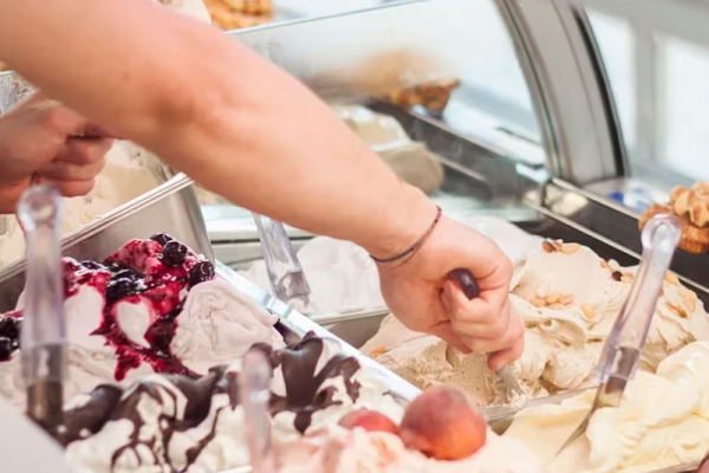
Give your best guess for how wide the peach near x=443, y=425 is.
=> 0.061 m
Between the black beaded bracelet and the ice cream tub near x=318, y=330, which is at greater depth?
=> The ice cream tub
Give an estimate of the overall length of the black beaded bracelet.
=> 0.063 m
